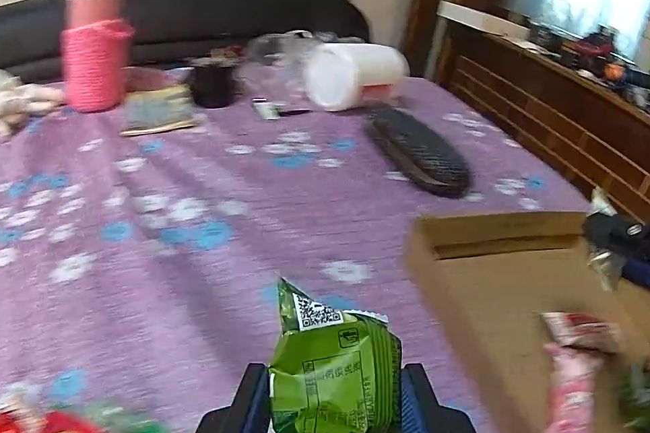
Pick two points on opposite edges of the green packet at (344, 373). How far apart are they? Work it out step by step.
True size ≈ 3.6 cm
Endpoints: (271, 378), (398, 371)
Size in pixels = √((398 − 271)² + (378 − 371)²) = 127 px
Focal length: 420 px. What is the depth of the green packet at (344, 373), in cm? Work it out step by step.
Distance from the camera = focal length × true size / size in pixels = 420 × 3.6 / 127 = 11.9 cm
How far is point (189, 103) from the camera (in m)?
0.444
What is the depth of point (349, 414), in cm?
10.5
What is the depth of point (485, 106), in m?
1.174
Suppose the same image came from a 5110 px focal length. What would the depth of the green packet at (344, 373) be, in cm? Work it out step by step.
Distance from the camera = focal length × true size / size in pixels = 5110 × 3.6 / 127 = 144.9 cm
